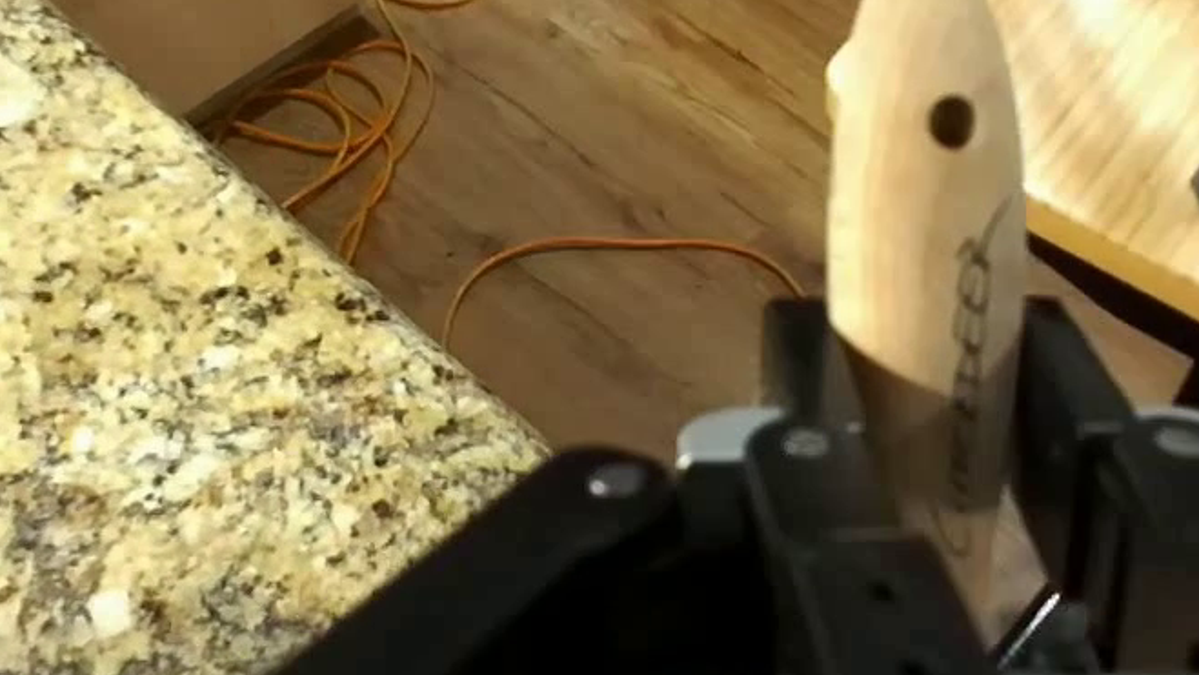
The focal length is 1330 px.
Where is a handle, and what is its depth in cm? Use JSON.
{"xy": [923, 244], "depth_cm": 14.7}
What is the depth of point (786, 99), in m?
1.69
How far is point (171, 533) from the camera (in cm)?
42.4
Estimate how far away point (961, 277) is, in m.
0.15
